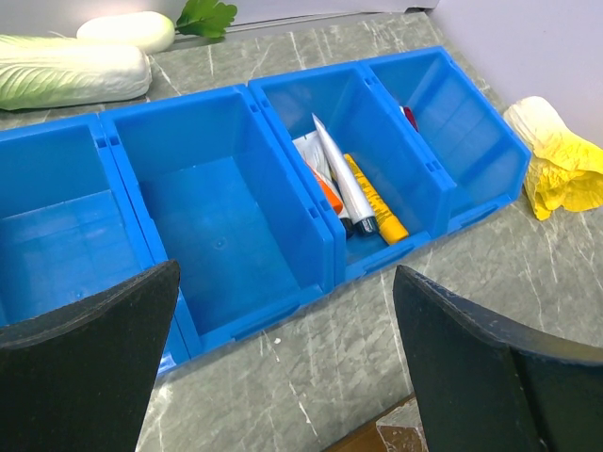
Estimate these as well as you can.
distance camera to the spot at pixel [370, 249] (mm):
471
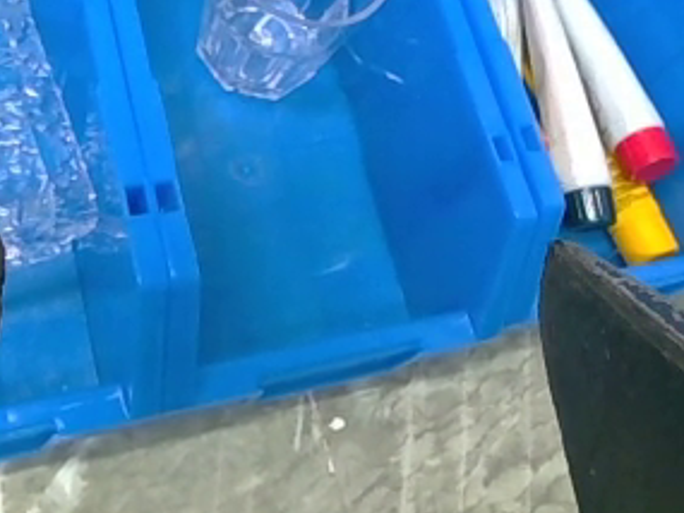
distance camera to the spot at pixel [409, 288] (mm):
466
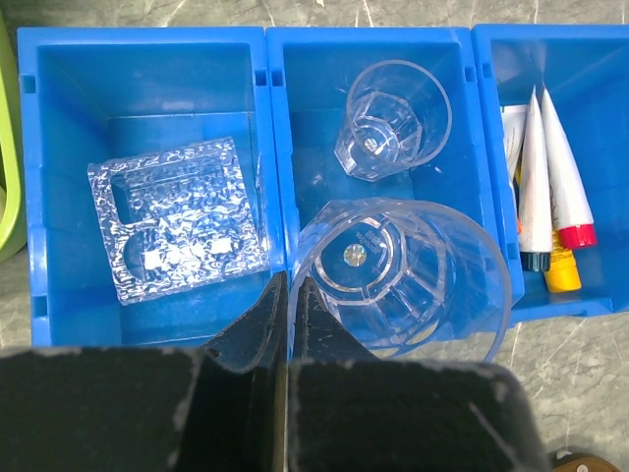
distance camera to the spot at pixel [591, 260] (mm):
364
